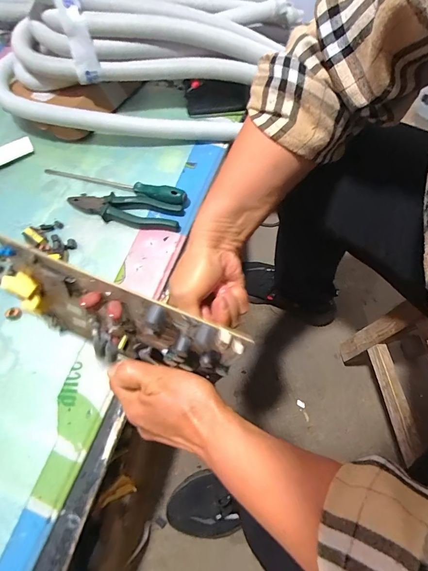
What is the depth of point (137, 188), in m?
0.547
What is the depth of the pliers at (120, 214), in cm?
53.8
